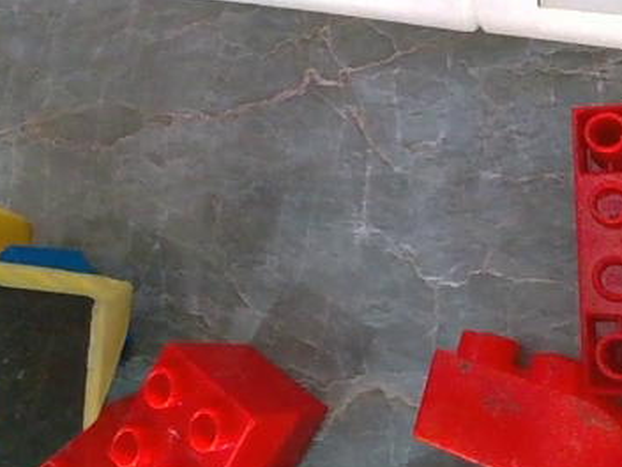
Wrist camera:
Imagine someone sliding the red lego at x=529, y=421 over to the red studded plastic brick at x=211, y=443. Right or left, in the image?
left

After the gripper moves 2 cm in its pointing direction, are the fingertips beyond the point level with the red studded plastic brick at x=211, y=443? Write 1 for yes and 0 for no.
0

